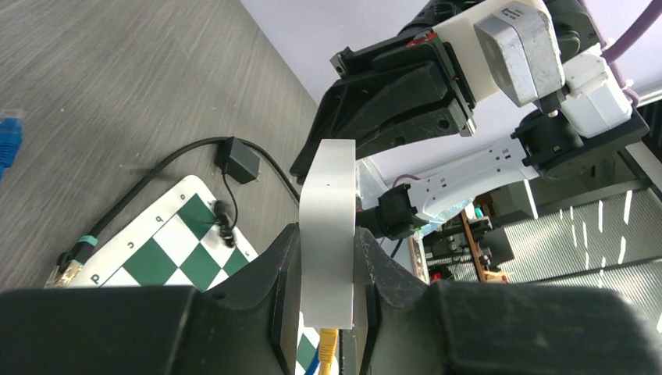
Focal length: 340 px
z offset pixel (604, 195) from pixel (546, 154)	3.254 m
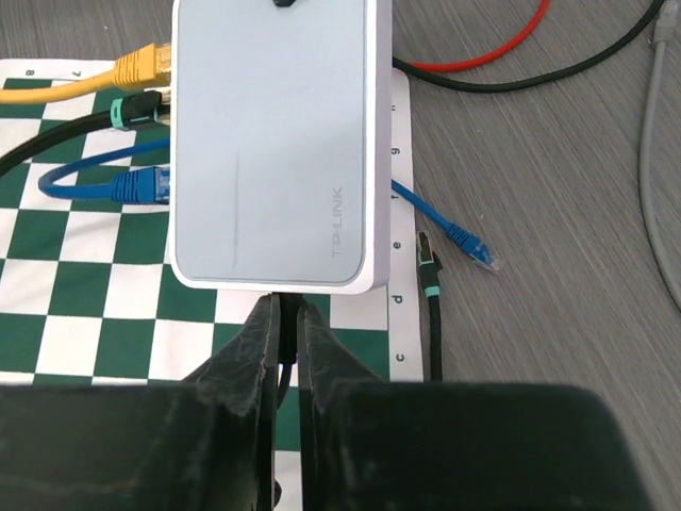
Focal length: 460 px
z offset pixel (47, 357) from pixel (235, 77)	0.134 m
